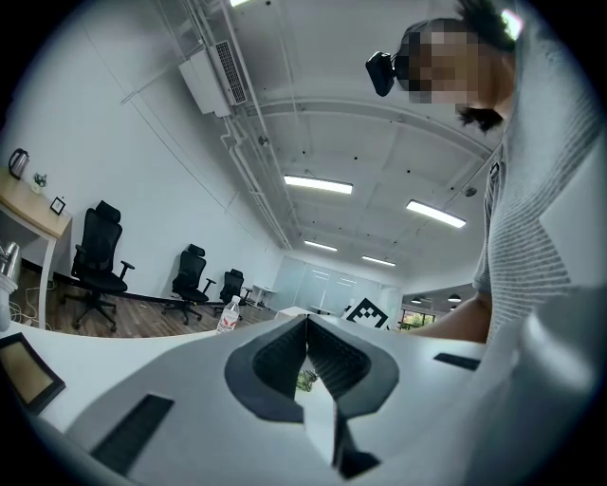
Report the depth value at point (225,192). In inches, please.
103.8 in
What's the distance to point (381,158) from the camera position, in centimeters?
211.5 cm
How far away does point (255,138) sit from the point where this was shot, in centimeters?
218.3 cm
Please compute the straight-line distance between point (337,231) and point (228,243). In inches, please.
148.8 in
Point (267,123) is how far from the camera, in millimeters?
2170 mm
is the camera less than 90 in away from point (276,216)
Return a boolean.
false
